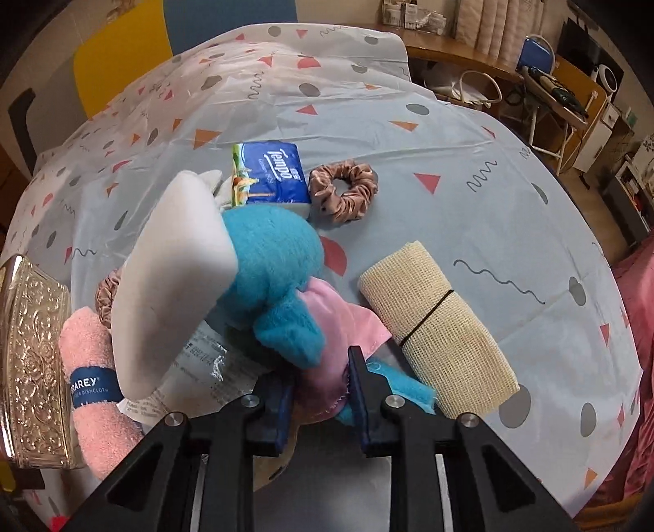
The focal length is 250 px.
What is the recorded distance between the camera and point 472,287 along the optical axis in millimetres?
156

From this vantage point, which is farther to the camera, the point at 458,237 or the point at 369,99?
the point at 369,99

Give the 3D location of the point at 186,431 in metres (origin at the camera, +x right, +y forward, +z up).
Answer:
(-0.043, 0.063, -0.047)

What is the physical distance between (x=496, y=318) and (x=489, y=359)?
0.057 meters

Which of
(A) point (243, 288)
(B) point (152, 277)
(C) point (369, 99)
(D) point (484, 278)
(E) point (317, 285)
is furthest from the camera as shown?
(C) point (369, 99)

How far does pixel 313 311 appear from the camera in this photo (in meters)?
0.103

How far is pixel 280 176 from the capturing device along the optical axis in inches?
6.54

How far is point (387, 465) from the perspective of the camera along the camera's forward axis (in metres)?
0.114

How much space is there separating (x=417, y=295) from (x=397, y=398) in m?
0.061

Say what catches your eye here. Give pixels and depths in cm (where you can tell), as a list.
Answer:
- pink dishcloth roll (94, 381)
- blue plush (270, 262): 9.4 cm

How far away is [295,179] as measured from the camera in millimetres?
169

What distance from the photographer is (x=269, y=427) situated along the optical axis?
70mm

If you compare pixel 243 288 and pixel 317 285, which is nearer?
pixel 243 288

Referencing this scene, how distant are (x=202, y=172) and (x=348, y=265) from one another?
0.175 meters

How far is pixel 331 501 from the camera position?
106 millimetres

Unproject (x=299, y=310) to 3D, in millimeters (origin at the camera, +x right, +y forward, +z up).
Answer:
(-9, 99, -10)

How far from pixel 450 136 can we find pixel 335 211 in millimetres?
199

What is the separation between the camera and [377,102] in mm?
260
